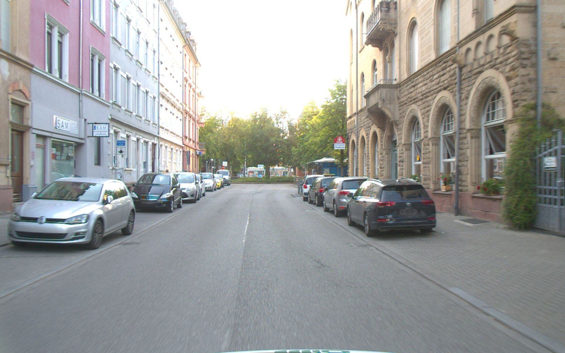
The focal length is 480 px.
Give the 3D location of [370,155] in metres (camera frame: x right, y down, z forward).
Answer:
(4.95, -1.01, 28.06)

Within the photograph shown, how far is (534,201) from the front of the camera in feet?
37.8

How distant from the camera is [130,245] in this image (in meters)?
11.3

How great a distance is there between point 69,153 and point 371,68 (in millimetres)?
16828

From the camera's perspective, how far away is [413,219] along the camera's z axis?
38.7 ft

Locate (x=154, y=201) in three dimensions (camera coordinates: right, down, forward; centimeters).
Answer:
(-535, 108, 1920)

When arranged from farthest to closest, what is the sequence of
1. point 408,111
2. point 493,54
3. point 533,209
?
point 408,111, point 493,54, point 533,209

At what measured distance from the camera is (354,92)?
32.7m

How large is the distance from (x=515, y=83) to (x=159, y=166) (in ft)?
106

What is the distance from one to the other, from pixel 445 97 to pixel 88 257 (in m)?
12.9

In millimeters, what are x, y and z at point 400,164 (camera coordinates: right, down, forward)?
(5316, -405, 22225)

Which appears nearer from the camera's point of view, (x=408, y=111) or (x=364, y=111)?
(x=408, y=111)

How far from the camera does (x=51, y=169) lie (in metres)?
19.2

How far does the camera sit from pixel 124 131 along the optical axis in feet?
96.2

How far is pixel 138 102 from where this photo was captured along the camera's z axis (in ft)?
111

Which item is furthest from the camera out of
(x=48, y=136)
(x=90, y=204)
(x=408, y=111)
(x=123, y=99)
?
(x=123, y=99)

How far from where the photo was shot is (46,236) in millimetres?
9589

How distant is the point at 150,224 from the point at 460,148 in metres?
10.4

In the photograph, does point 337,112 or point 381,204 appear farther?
point 337,112

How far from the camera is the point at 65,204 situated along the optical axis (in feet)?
33.8

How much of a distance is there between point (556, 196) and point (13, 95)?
16.6m

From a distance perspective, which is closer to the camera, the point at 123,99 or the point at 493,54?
the point at 493,54

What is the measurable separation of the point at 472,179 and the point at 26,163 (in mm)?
15419
